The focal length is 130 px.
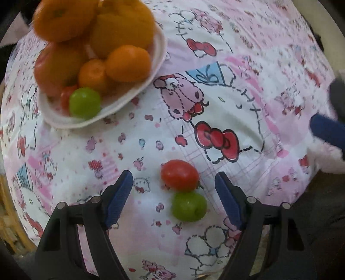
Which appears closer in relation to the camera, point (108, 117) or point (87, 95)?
point (87, 95)

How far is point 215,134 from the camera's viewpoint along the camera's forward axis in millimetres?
140

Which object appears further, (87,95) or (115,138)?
(115,138)

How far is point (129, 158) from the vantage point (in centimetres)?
13.0

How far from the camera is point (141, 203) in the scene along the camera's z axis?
0.400 feet

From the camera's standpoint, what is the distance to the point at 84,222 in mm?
49

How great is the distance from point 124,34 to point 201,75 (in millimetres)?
105

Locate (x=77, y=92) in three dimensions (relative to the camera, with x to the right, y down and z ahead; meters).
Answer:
(-0.086, -0.041, 0.093)

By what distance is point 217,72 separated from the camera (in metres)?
0.153

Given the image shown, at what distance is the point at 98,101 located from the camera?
0.107 metres

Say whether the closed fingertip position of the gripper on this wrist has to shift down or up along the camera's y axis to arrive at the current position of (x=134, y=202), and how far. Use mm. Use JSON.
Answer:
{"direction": "down", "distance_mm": 32}

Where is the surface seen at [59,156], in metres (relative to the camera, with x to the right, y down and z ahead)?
(-0.142, 0.022, 0.119)

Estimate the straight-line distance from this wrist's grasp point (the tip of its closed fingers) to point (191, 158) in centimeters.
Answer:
2.4

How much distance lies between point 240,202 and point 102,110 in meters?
0.140

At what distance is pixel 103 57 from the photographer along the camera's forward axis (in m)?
0.112

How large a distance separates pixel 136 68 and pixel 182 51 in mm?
92

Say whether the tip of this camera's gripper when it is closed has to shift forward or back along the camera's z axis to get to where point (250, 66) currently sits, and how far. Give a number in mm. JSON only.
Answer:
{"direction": "forward", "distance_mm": 23}

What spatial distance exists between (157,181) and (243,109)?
0.129 meters

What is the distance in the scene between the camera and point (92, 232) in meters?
0.044

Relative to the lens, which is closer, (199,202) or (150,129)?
(199,202)

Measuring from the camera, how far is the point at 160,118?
140mm

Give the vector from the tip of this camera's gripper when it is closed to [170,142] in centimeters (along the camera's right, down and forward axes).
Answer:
(-0.3, -3.0, 0.7)

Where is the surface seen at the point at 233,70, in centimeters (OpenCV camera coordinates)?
(8.3, -9.3, 15.3)

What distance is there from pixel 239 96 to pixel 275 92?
76mm

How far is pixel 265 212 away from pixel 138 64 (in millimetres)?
147
